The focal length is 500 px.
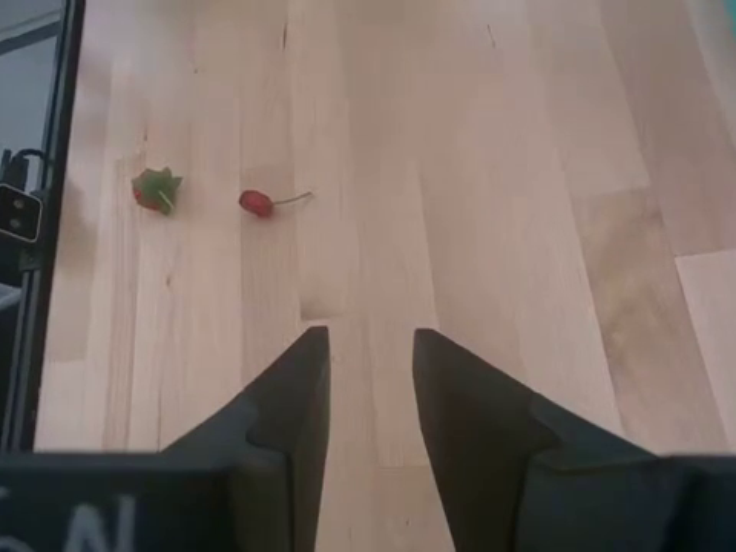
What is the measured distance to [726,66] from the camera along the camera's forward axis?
12.89 inches

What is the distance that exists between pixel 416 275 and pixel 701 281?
163mm

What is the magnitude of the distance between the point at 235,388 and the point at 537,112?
0.931ft

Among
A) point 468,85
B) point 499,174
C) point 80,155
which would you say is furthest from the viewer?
point 80,155

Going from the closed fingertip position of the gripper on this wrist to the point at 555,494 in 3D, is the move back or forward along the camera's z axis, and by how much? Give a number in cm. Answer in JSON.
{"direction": "back", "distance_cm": 5.4}

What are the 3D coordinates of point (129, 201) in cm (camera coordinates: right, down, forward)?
(-20.7, -6.5, 41.5)

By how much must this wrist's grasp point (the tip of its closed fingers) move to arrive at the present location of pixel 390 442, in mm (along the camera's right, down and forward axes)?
(12, 85, 203)

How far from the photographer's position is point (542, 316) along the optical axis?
1.023ft

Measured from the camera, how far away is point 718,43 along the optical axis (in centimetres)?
33.3

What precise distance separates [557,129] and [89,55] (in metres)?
0.451

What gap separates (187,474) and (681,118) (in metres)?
0.375

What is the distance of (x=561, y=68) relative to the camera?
354 millimetres

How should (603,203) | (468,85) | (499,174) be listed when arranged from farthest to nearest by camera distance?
1. (468,85)
2. (499,174)
3. (603,203)

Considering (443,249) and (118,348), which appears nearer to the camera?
(443,249)

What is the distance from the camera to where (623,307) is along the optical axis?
0.303 m

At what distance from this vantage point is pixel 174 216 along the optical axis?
400 mm

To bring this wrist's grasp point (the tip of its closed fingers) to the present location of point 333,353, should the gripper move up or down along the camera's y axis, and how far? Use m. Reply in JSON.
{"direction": "down", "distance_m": 0.034}

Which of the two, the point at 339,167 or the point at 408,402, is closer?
the point at 408,402

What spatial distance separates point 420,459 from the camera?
306mm

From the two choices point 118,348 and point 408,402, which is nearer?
point 408,402

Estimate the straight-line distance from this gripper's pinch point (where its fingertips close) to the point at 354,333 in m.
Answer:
0.228

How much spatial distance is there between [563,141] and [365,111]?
0.469 feet

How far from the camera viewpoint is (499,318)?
0.318 metres

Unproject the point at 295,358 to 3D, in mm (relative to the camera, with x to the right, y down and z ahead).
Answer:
(-13, 14, 84)

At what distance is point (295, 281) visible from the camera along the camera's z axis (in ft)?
1.172

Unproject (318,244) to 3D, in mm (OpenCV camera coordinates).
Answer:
(-37, -23, 361)

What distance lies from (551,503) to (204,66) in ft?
1.534
